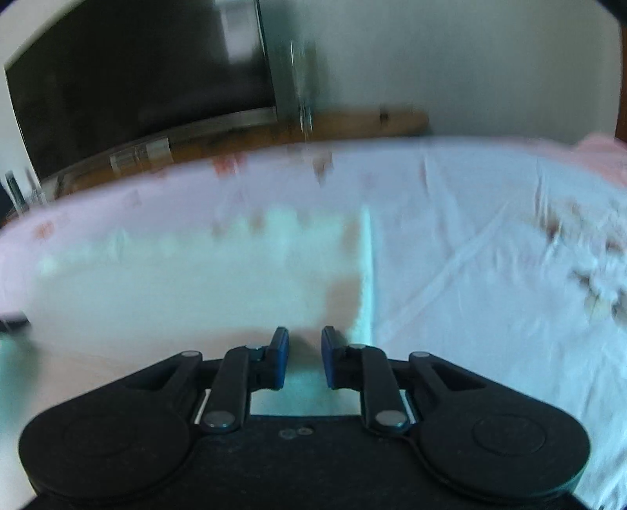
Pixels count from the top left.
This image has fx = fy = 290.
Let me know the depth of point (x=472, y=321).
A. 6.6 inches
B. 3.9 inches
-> A
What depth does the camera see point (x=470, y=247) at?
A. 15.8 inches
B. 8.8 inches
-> B
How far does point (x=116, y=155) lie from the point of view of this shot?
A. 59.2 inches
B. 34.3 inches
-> B
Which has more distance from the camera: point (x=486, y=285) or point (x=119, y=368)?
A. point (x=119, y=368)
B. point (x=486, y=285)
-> B
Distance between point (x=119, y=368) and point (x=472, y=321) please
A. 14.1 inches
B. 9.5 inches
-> B
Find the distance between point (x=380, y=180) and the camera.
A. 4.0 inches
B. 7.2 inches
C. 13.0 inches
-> C
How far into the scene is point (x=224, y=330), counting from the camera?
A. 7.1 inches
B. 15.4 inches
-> A
